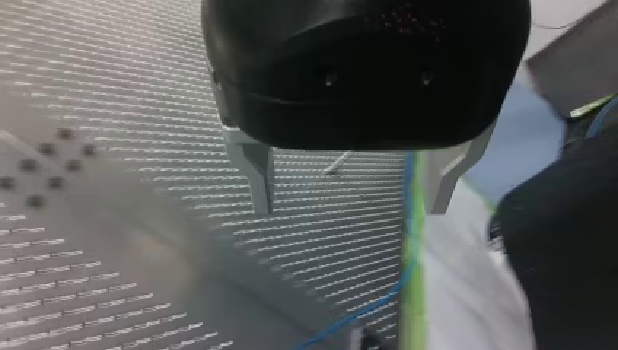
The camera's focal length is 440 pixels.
Which of the two, the spot at column 449, row 234 or the spot at column 220, row 196, is further from the camera?
the spot at column 449, row 234
Which of the two, the spot at column 338, row 270 or the spot at column 263, row 299, is further from the camera?
the spot at column 338, row 270
Which of the two, the spot at column 521, row 267 or the spot at column 388, row 333, is further from the camera?
the spot at column 521, row 267
